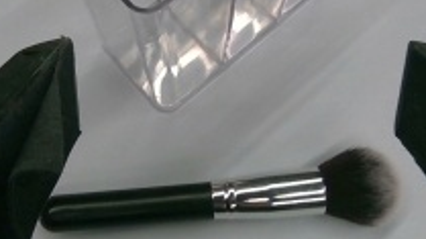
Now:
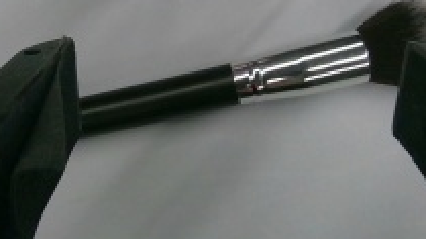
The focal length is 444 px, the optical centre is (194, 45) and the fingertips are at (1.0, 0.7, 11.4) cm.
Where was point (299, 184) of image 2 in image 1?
out of view
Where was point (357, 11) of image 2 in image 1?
[321, 152]
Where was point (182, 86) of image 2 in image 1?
[168, 196]
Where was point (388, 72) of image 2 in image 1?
[340, 206]
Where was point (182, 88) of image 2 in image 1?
[167, 197]
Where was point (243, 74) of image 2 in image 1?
[220, 192]
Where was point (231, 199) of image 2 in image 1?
out of view
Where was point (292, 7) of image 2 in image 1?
[268, 141]
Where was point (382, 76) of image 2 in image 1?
[335, 210]
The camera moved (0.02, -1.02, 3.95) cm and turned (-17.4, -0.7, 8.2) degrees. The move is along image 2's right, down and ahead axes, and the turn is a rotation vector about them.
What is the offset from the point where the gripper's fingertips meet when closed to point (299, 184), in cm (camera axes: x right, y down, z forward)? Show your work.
Match in image 1: out of view, so can't triangulate
Depth ~ 17.4 cm
Right of the camera = (x - centre x) * depth / focal length = (299 - 194) * 17.4 / 444 = 4.1 cm
Down from the camera = (y - centre y) * depth / focal length = (184 - 45) * 17.4 / 444 = 5.4 cm
Offset = (right, down, depth) - fingertips = (4.1, 5.4, 17.4) - (1.0, 0.7, 11.4) = (3.1, 4.7, 6.0) cm
Between the fingers? no
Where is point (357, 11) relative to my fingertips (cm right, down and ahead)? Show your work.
Match in image 1: (321, 152)
Lens distortion: small
Without the rotation = (321, 152) rotated by (17.4, 0.7, -8.2) degrees = (329, -3)
Parallax in x = 329 - 357 = -28 px
Pixels from centre = 329 - 194 = 135 px
Depth = (focal length * move right - pixels from centre * move ahead) / parallax = (444 * 0.02 - 135 * 3.95) / (-28) = (8.88 - 533.25) / (-28) = -524.37 / (-28) = 18.7 cm
Right of the camera = (x - centre x) * depth / focal length = (357 - 194) * 18.7 / 444 = 6.9 cm
Down from the camera = (y - centre y) * depth / focal length = (11 - 45) * 18.7 / 444 = -1.4 cm
Offset = (right, down, depth) - fingertips = (6.9, -1.4, 18.7) - (1.0, 0.7, 11.4) = (5.9, -2.1, 7.3) cm
Between the fingers? no
